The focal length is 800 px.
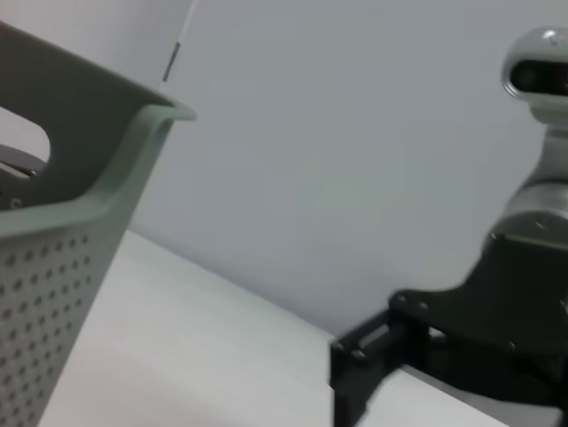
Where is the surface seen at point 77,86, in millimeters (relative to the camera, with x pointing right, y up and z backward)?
(-93, 57, -366)

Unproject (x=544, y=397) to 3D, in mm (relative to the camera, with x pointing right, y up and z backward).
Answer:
(107, -75, -335)

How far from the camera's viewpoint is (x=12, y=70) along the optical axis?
375mm

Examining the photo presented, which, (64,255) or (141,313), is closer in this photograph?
(64,255)

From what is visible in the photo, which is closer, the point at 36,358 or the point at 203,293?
the point at 36,358

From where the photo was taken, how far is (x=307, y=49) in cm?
81.8

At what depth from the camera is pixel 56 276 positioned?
0.280 metres

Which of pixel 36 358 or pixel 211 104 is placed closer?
pixel 36 358

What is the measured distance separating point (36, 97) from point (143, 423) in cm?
21.1

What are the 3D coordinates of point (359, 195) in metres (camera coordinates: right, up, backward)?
(0.077, 0.018, -0.820)

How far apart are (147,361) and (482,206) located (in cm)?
38.9

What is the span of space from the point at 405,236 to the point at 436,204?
0.044m

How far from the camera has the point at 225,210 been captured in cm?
84.8

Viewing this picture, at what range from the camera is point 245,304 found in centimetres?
78.3

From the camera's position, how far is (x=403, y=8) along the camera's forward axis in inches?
31.35

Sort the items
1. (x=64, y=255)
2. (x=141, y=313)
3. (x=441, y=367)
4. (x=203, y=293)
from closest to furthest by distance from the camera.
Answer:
(x=64, y=255), (x=441, y=367), (x=141, y=313), (x=203, y=293)

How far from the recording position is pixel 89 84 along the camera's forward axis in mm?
364

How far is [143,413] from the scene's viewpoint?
495 millimetres

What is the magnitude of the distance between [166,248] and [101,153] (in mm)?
499

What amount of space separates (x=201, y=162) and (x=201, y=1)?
0.546 ft

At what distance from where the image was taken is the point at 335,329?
836 millimetres

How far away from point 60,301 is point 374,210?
0.551 m

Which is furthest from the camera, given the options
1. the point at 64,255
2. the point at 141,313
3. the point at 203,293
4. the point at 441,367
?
the point at 203,293
